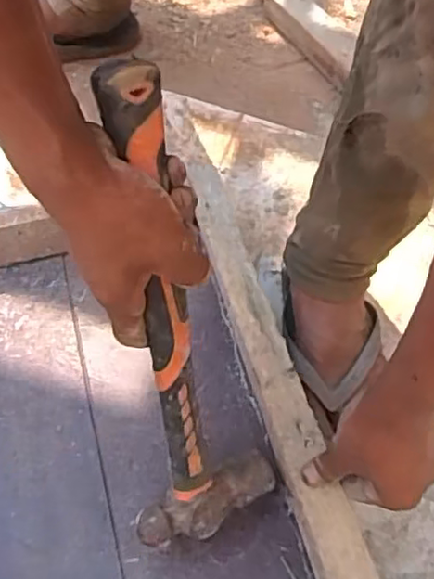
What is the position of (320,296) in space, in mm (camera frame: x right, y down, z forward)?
(99, 7, 621)

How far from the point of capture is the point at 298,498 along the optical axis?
0.515 m

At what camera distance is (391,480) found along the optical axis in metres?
0.439

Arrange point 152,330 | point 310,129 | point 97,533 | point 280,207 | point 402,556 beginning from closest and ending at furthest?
1. point 152,330
2. point 97,533
3. point 402,556
4. point 280,207
5. point 310,129

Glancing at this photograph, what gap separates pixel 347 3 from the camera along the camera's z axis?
3.161 ft

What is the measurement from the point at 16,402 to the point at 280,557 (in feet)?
0.897

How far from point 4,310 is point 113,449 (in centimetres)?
18.8

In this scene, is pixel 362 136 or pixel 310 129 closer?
pixel 362 136

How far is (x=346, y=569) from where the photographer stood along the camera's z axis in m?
0.484

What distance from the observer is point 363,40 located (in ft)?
1.522

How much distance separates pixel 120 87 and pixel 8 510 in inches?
14.81

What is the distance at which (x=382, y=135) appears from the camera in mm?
477

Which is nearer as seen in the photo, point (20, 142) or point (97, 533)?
point (20, 142)

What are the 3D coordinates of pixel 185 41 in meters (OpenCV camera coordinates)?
(-0.046, -0.352, 0.906)

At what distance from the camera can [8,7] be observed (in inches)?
11.38

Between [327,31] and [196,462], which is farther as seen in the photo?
[327,31]

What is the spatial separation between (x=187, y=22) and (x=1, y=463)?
0.667m

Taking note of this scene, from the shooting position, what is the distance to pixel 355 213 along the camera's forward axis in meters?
0.541

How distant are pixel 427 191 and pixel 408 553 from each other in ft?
1.091

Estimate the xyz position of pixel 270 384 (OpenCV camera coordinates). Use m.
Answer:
(0.046, 0.083, 0.564)

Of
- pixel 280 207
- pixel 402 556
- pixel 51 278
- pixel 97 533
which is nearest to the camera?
pixel 97 533

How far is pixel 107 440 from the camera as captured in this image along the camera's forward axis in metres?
0.579

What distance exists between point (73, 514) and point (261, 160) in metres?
0.475
